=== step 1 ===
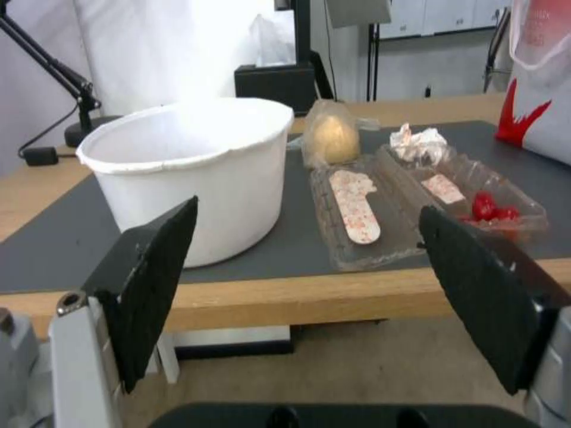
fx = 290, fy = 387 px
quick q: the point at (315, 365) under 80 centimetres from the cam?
Nope
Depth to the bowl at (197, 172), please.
24.7 centimetres
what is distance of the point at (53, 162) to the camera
57.9 centimetres
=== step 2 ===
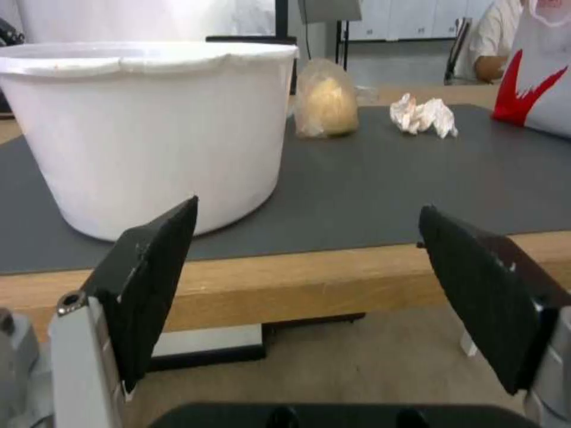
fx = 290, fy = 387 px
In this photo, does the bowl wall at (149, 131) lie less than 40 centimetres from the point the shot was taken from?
Yep
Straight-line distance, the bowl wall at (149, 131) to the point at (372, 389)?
105.7 centimetres
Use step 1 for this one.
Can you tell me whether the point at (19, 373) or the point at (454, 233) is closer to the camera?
The point at (19, 373)
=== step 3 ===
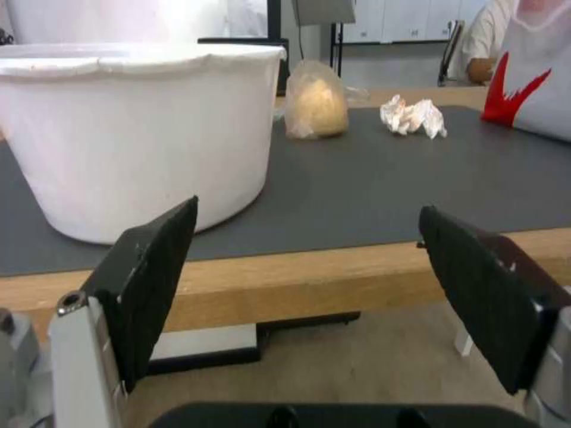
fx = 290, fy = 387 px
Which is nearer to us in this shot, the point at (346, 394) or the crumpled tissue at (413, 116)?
The crumpled tissue at (413, 116)
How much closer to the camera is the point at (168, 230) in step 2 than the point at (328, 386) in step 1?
98.0 centimetres
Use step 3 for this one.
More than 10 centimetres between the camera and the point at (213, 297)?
Yep
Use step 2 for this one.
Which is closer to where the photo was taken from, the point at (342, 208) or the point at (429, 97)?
The point at (342, 208)
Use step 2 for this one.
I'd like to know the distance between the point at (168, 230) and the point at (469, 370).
130.2 centimetres
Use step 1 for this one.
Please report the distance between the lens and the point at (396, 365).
112.2 centimetres
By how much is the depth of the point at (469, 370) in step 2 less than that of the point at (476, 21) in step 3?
84.4 centimetres
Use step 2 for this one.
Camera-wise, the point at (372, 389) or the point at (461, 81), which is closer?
The point at (372, 389)
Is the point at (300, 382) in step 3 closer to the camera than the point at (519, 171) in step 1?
Nope
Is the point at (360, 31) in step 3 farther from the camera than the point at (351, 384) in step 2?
Yep
